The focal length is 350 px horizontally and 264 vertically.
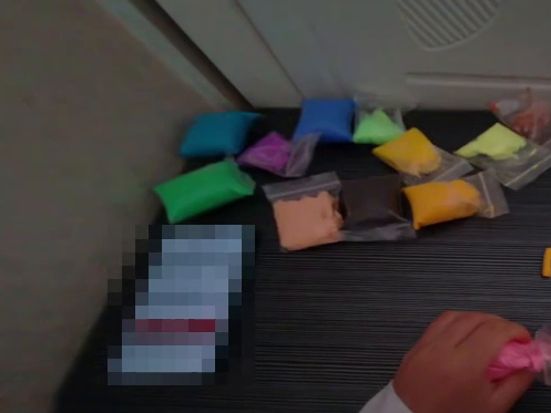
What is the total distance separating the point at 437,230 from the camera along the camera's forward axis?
26.2cm

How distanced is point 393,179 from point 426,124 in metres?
0.169

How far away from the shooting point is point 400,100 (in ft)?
1.150

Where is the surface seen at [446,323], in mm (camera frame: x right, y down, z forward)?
(82, 85, 180)

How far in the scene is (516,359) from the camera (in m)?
0.141

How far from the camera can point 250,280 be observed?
1.057 feet

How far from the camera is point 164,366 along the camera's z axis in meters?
0.288

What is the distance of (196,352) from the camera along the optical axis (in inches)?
11.06

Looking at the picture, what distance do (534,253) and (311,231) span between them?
0.171m

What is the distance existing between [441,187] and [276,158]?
0.141 metres

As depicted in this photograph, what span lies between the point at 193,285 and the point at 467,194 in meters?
0.231

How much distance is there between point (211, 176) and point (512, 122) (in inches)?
9.82

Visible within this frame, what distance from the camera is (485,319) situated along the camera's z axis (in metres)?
0.164

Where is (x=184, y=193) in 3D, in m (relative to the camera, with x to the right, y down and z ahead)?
(-0.061, -0.010, 0.363)

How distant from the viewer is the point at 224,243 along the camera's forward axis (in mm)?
345

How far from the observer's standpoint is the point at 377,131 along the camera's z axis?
33.1 cm

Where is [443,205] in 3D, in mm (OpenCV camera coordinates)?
(107, -8, 248)
